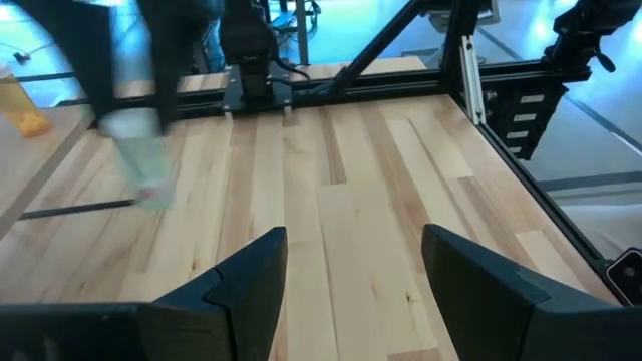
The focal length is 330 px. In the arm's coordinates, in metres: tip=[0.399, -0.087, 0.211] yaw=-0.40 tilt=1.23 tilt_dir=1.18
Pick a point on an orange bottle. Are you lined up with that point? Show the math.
Orange bottle: pixel (18, 110)
Spot straight below the gripper: below the image
Gap right in the image ~ -0.284 m
Gap up in the image ~ 0.189 m
Image right, in the arm's axes = (cos(yaw), sin(yaw)) = (cos(-0.40), sin(-0.40)) = (0.921, -0.389)
Image up, in the arm's axes = (-sin(yaw), cos(yaw)) = (0.389, 0.921)
Move = gap right * image right + gap up * image up = -0.284 * (0.921, -0.389) + 0.189 * (0.389, 0.921) = (-0.188, 0.285) m
New position = tip + move = (0.399, -0.087) + (-0.188, 0.285) = (0.211, 0.198) m
Distance to move = sqrt((-0.188)**2 + 0.285**2) = 0.341 m
Lined up (within 0.02 m)? 0.341 >= 0.02, so no
